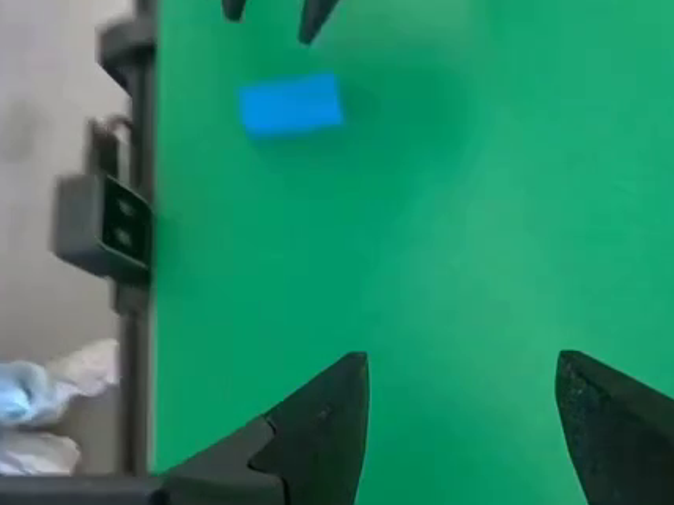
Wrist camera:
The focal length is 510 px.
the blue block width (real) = 34 mm.
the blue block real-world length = 59 mm.
